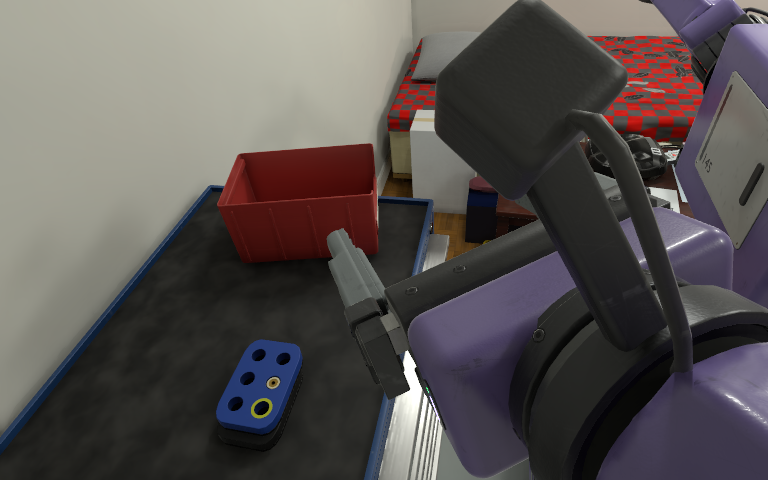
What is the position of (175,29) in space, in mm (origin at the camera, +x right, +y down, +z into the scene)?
(-377, -381, 845)

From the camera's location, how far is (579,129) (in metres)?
0.070

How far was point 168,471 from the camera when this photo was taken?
0.532m

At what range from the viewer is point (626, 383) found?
0.094 m

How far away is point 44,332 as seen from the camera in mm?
639

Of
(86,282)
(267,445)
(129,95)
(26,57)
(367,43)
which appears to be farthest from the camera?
(367,43)

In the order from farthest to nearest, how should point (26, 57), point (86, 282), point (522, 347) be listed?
point (86, 282) > point (26, 57) > point (522, 347)

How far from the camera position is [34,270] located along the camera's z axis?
0.618 metres

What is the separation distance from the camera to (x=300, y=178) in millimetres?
839

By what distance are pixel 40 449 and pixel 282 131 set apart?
939 millimetres

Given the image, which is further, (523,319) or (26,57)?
(26,57)

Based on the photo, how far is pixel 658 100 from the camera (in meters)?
2.159

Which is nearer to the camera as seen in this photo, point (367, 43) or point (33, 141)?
point (33, 141)

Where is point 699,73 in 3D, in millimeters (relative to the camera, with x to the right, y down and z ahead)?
(503, -265, 744)

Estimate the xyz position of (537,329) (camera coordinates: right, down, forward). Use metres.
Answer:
(0.039, 0.023, 0.119)

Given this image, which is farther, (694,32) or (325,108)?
(325,108)

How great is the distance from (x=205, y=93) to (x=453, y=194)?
58.99 inches

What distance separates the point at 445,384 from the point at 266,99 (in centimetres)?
119.5

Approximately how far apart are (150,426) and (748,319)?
637 millimetres

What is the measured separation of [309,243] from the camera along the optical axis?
2.463 feet

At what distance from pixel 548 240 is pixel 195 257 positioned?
75.1cm

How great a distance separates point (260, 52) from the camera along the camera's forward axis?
1.152 m

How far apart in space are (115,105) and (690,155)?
2.961 ft
